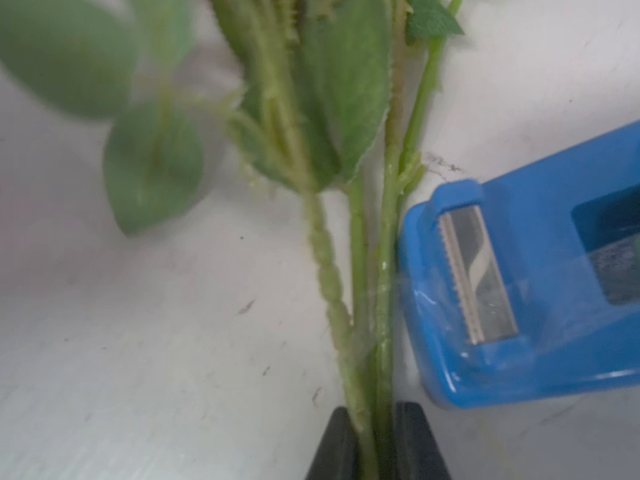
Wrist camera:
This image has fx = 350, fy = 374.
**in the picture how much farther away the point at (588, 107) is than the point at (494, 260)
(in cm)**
4 centimeters

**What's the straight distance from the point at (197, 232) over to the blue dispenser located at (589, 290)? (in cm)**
11 centimeters

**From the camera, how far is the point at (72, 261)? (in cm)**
12 centimeters

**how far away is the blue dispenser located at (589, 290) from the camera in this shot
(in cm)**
8 centimeters

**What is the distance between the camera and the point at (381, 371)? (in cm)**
9 centimeters

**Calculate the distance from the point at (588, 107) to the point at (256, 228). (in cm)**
13 centimeters

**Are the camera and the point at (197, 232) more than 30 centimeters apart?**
no

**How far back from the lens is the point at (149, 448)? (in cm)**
10 centimeters

